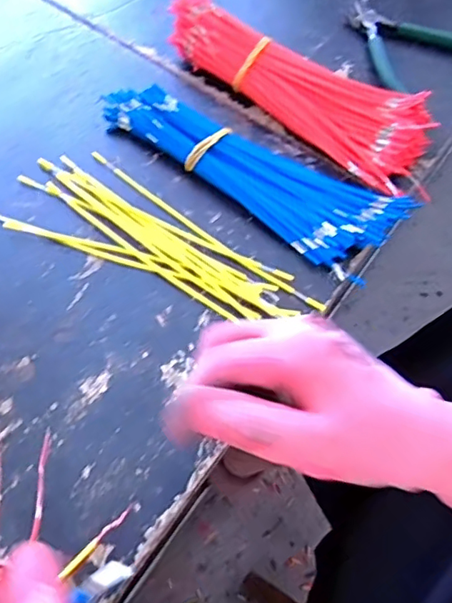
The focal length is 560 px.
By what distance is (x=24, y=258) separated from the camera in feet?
1.385

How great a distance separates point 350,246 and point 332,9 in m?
0.296

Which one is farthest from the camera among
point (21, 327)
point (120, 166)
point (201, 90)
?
point (201, 90)

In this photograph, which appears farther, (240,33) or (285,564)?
(285,564)

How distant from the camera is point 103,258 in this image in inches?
16.72

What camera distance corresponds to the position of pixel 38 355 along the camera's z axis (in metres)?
0.390

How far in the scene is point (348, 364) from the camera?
256 mm

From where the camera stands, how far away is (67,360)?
389 millimetres

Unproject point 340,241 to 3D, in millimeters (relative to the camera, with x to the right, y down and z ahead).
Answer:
(86, -46, 431)

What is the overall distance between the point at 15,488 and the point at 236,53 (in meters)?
0.389

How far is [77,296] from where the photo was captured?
1.352ft

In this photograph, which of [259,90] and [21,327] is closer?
[21,327]

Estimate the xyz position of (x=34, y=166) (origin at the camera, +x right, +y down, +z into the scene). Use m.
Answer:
(-0.159, -0.113, 0.456)

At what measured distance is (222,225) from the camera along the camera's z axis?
448 mm

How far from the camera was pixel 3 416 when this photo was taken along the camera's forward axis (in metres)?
0.367

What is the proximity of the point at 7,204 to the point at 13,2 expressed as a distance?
0.249 m

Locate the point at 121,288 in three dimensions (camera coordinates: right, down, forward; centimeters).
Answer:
(-7.9, -1.0, 41.6)

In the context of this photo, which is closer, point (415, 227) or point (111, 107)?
point (111, 107)

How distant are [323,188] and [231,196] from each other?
0.073 m

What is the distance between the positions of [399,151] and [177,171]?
0.601ft

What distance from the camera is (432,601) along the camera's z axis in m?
0.443

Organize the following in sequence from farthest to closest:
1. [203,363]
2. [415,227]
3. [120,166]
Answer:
[415,227] > [120,166] > [203,363]

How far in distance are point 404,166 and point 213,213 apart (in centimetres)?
16.3
